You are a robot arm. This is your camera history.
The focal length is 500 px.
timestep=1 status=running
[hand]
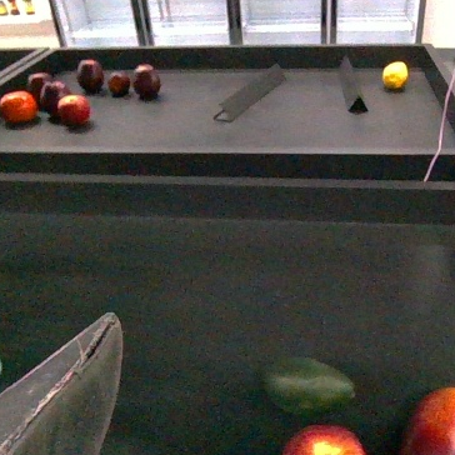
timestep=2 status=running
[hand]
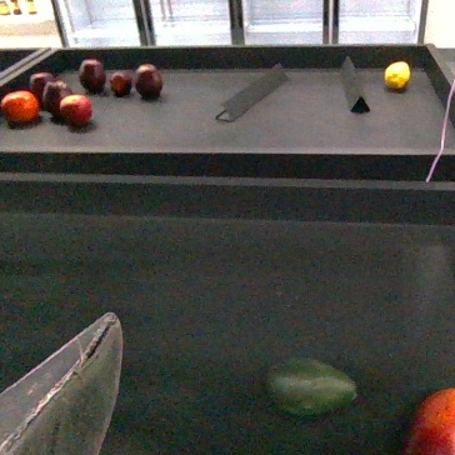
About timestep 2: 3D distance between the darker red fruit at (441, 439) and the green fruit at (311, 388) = 13cm
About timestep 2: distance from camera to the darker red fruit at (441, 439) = 46cm
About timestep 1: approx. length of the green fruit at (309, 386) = 10cm
